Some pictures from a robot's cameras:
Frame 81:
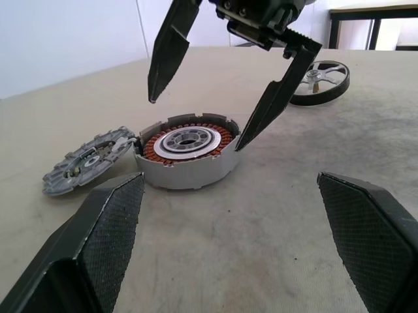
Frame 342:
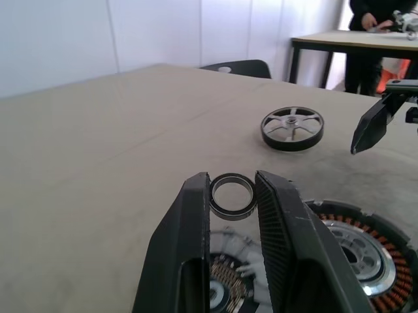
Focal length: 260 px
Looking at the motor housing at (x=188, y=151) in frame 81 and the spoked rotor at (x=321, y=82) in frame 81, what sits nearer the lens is the motor housing.
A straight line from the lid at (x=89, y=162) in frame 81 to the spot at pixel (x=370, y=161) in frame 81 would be 9.5 inches long.
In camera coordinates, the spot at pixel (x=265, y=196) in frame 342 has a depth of 3.4 inches.
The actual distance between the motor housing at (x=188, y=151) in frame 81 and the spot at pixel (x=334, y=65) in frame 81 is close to 9.0 inches.
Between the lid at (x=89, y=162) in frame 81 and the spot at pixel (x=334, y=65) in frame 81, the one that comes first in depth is the lid at (x=89, y=162) in frame 81.
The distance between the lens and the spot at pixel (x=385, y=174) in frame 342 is 10.7 inches.
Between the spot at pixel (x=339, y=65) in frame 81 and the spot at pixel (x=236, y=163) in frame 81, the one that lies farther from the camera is the spot at pixel (x=339, y=65) in frame 81.
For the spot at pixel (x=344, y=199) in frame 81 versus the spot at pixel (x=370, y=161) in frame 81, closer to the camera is the spot at pixel (x=344, y=199) in frame 81.
